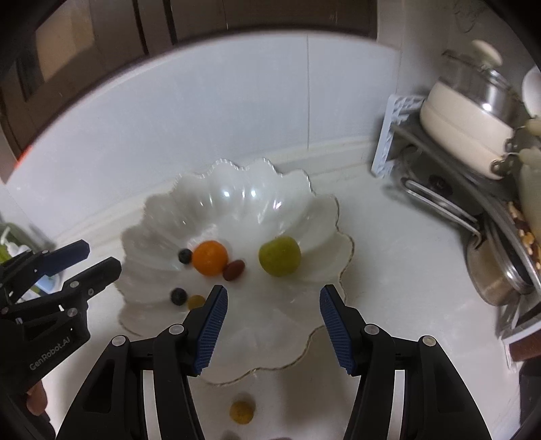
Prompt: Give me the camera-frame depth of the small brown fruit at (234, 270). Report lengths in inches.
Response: Depth: 9.7 in.

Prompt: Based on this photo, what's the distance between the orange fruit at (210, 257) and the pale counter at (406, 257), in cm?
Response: It comes to 27.0 cm.

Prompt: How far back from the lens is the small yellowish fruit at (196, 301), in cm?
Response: I'd estimate 22.1 cm.

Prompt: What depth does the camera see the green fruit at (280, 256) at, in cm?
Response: 22.3 cm from the camera.

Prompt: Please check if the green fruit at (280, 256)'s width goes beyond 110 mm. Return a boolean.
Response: false

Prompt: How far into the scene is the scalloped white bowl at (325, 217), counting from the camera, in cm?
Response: Approximately 23.9 cm.

